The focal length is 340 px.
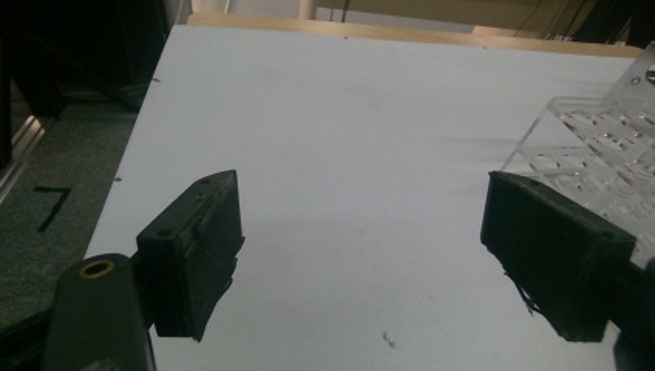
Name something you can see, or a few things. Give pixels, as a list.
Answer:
- clear rack (610, 146)

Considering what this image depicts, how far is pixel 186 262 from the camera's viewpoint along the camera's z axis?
0.066 m

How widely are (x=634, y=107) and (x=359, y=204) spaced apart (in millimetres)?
203

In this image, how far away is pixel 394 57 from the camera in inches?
15.73

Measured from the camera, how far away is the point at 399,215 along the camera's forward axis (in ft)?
0.744

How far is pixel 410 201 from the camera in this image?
0.779ft

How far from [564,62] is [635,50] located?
283 millimetres

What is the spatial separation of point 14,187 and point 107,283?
124.4cm

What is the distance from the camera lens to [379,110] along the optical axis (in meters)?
0.314

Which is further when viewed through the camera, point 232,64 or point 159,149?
point 232,64

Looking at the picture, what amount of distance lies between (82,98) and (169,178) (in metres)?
1.338

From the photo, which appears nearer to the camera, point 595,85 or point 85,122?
point 595,85

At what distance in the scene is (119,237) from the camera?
0.186 meters

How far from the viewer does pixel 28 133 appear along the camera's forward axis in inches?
42.13

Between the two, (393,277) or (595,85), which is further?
(595,85)

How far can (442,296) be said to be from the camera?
18.9 cm

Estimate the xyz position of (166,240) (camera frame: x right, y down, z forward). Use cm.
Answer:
(-3.1, 1.0, 6.3)

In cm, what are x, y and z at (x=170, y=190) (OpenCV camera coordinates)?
(-10.0, 0.3, 21.3)
